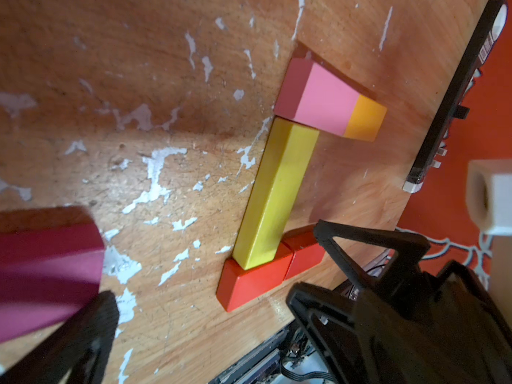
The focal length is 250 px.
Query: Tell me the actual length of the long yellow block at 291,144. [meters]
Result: 0.088 m
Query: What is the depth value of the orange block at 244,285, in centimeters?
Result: 15.9 cm
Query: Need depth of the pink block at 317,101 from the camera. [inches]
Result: 5.2 in
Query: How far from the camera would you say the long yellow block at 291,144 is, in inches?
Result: 5.3 in
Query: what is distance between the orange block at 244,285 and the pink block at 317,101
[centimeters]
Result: 11.5 cm
